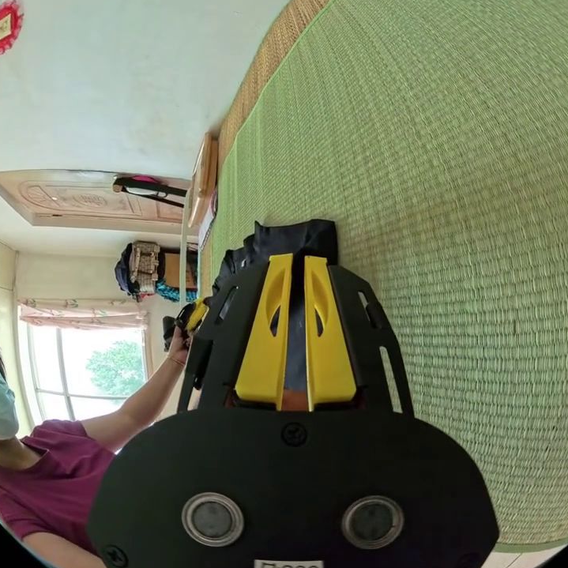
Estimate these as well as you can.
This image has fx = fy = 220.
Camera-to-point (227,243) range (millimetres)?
717 mm
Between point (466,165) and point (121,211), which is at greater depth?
point (121,211)
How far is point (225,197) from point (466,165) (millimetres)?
780 mm
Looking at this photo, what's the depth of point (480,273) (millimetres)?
116 mm
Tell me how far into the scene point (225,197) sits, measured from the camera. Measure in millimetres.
767 mm
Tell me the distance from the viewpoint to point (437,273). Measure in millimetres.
147 mm
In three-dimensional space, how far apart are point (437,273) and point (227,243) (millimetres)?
660 mm
